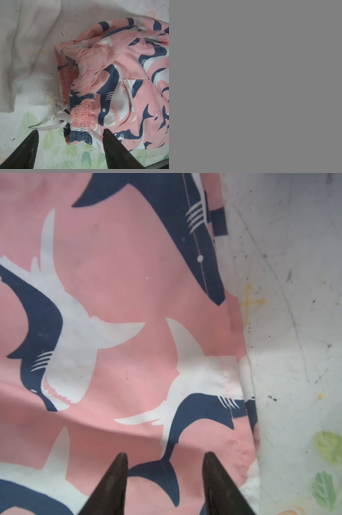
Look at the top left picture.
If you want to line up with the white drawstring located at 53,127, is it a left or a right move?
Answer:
Left.
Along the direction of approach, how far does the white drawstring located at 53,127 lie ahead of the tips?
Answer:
4.8 centimetres.
